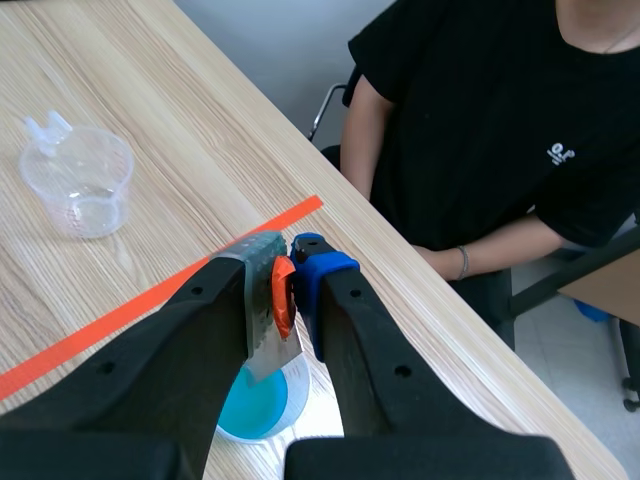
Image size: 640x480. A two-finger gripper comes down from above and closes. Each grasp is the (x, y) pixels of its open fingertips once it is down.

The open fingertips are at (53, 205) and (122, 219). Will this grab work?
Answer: No

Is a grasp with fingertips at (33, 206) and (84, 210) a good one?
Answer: No

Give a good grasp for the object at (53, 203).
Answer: [[40, 223], [77, 195]]

